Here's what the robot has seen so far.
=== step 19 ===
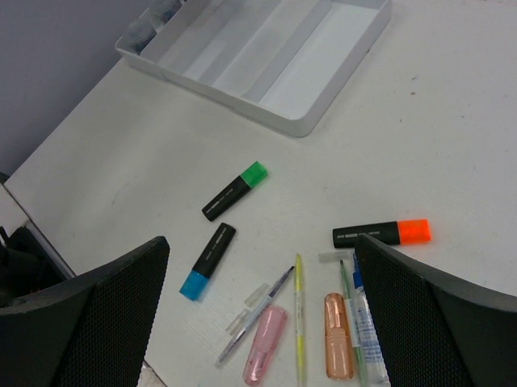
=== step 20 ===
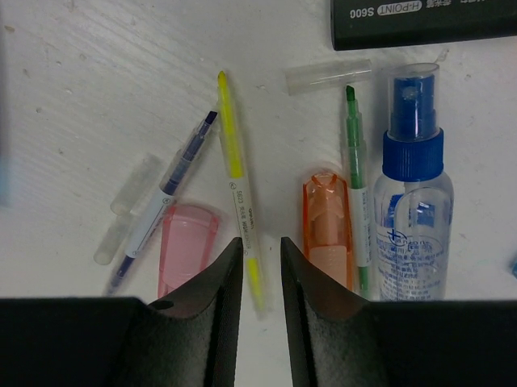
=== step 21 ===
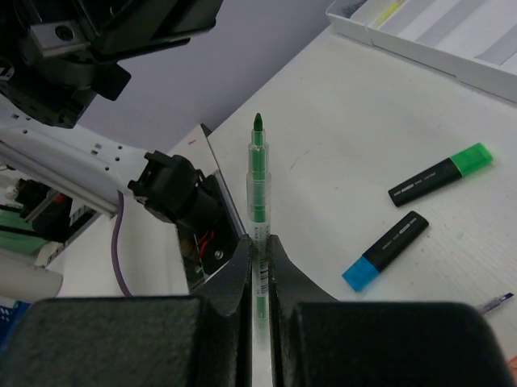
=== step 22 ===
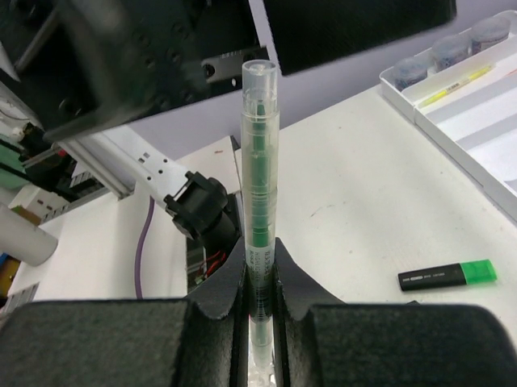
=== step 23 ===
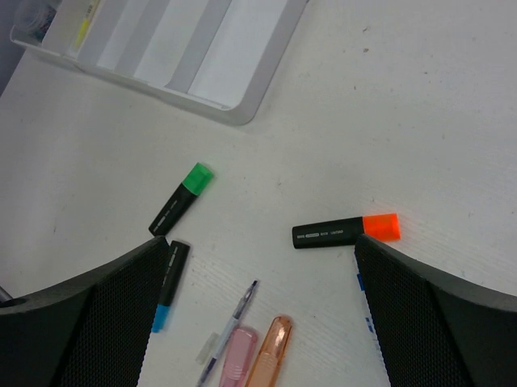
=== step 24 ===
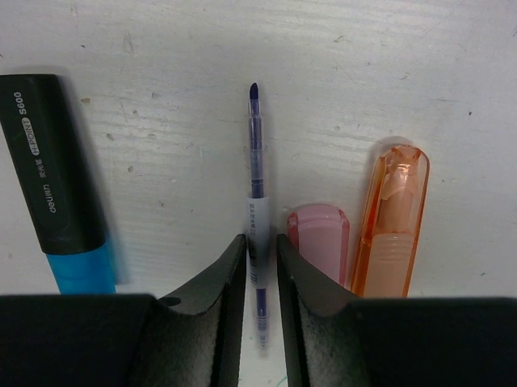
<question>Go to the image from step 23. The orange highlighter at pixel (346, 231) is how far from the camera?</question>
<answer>31.3 cm</answer>
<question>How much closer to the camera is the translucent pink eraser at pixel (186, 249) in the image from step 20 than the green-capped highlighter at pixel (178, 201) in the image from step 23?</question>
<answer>21.5 cm</answer>
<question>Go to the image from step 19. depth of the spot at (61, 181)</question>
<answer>56.9 cm</answer>
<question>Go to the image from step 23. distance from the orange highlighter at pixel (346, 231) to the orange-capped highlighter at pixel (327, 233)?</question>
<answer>1.8 cm</answer>
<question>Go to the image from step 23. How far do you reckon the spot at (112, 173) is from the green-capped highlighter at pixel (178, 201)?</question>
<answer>13.1 cm</answer>
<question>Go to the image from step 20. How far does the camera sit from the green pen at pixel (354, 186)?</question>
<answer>14.8 cm</answer>
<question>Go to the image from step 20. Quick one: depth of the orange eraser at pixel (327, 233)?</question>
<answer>15.6 cm</answer>
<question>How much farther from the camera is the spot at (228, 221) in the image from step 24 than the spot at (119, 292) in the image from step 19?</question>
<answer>4.7 cm</answer>
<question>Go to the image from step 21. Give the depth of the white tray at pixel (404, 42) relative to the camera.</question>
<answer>44.2 cm</answer>
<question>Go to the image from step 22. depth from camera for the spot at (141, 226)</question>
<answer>68.8 cm</answer>
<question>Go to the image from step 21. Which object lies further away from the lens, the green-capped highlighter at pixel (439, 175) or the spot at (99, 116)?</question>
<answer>the spot at (99, 116)</answer>
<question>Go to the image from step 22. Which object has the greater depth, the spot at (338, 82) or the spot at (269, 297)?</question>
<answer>the spot at (338, 82)</answer>
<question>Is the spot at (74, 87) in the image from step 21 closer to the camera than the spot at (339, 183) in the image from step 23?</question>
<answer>yes</answer>
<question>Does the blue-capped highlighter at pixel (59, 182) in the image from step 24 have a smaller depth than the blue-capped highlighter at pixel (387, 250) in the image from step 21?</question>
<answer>yes</answer>
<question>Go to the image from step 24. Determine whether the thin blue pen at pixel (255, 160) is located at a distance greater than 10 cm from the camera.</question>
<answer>yes</answer>
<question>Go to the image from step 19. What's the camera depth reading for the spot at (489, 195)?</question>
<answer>35.3 cm</answer>
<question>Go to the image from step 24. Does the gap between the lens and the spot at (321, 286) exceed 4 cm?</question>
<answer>yes</answer>
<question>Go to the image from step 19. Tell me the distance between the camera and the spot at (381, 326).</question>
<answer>12.1 cm</answer>
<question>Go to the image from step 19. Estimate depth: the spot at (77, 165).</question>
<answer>57.3 cm</answer>
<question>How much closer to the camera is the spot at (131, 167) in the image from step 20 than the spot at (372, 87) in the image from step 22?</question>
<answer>52.5 cm</answer>
